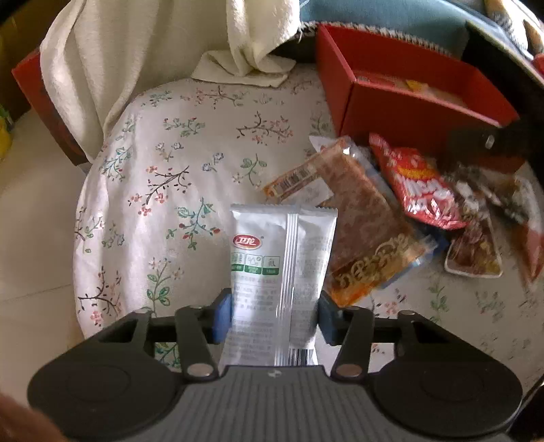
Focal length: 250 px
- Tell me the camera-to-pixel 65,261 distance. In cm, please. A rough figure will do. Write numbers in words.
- Fifty centimetres.
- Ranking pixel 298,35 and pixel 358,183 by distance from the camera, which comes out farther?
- Pixel 298,35.
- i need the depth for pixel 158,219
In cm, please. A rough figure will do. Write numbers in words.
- Nineteen centimetres.
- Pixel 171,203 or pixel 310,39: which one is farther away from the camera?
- Pixel 310,39.
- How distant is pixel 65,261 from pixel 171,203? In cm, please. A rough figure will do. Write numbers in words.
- Fifty-seven centimetres.
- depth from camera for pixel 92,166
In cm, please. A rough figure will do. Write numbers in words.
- Twenty-three centimetres.
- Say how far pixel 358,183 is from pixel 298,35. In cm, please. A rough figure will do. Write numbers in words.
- Twenty-four centimetres.
